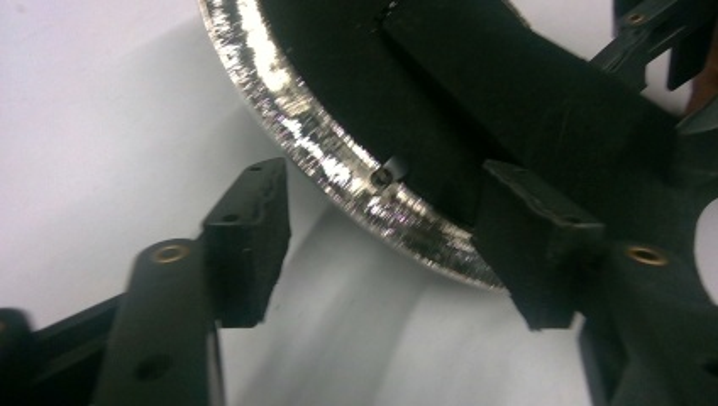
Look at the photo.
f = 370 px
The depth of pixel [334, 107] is 9.2 cm.
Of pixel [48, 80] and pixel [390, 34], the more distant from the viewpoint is pixel [48, 80].
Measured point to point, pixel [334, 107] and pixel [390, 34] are 3.0 cm apart.
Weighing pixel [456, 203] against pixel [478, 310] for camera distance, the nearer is pixel [456, 203].
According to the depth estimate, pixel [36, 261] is 10.0 cm from the camera.
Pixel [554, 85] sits 10.8 cm from the camera.
